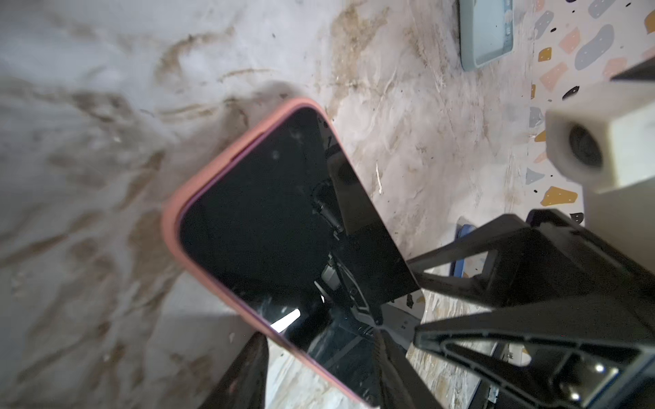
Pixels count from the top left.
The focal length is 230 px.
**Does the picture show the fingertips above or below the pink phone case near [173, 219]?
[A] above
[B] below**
B

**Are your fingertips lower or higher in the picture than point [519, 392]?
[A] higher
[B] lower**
A

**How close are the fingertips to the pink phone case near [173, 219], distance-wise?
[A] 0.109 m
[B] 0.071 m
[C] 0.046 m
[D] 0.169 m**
B

